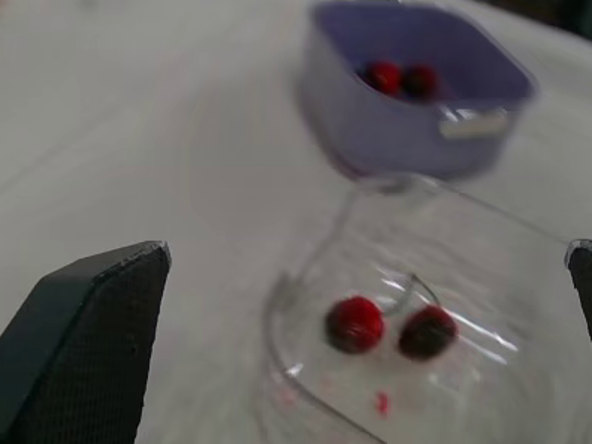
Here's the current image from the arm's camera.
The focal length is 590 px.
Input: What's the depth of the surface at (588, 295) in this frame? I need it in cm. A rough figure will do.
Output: Looks like 9 cm.
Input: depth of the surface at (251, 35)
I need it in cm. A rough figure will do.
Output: The camera is 53 cm from the surface at (251, 35).
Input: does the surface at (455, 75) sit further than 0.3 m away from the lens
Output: yes
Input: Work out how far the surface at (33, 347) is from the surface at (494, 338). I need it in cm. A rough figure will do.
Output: The distance is about 31 cm.
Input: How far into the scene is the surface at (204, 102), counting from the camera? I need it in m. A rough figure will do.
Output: It's 0.44 m away.
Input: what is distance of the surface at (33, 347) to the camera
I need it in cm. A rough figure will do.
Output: Its depth is about 6 cm.
